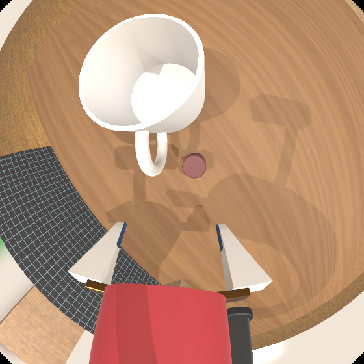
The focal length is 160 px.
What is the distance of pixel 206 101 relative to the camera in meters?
0.152

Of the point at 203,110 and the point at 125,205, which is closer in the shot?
the point at 203,110

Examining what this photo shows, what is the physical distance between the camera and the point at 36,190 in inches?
14.85

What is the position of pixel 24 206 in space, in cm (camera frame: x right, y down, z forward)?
(-51.0, 7.9, 31.1)

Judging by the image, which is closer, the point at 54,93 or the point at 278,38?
the point at 278,38

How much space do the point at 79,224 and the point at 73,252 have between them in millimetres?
120

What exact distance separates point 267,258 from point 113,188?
25.5 centimetres

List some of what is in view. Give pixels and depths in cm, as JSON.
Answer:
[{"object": "mug", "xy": [145, 82], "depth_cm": 15.0}, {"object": "cylinder", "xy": [194, 165], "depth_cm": 15.1}]

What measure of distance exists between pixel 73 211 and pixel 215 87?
24.24 inches

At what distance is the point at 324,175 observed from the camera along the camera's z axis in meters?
0.150

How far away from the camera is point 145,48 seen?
0.336 feet

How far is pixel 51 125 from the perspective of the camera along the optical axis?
0.186m

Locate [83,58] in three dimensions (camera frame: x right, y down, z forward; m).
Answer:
(-0.150, -0.187, 0.148)

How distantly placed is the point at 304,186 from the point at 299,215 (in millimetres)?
44

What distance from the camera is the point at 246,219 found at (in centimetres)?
18.4

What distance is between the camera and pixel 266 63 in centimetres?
12.5

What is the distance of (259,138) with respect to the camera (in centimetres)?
15.4
